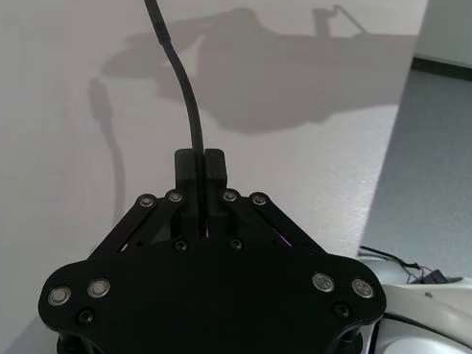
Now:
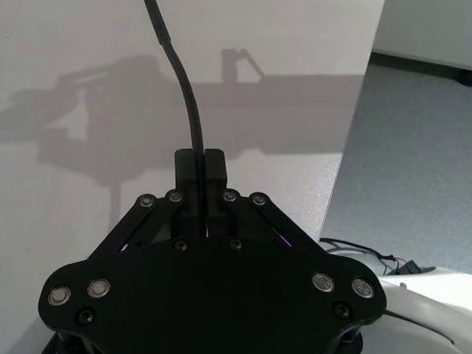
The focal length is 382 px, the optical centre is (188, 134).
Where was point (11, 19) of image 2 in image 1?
[45, 13]
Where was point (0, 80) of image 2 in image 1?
[33, 73]
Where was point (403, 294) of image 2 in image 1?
[429, 304]
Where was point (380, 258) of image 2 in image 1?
[403, 266]
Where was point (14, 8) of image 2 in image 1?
[48, 1]
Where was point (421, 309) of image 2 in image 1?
[446, 319]
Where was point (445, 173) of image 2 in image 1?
out of view
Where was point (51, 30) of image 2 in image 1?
[84, 24]
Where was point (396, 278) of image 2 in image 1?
[421, 287]
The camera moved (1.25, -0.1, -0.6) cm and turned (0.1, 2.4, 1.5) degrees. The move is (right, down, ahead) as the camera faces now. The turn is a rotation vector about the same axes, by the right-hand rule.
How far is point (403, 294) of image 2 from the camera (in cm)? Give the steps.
Same point in image 1: (429, 304)
Lens distortion: small
Corrected for the turn = (429, 304) rotated by (-0.1, -2.4, -1.5) degrees = (412, 295)
Parallax in x = 412 - 403 = 9 px, too small to triangulate
Estimated depth ~ 64.7 cm
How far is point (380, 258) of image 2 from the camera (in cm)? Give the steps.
Same point in image 1: (403, 266)
Lens distortion: small
Corrected for the turn = (403, 266) rotated by (-0.1, -2.4, -1.5) degrees = (386, 258)
Parallax in x = 386 - 380 = 6 px, too small to triangulate
Estimated depth ~ 88.9 cm
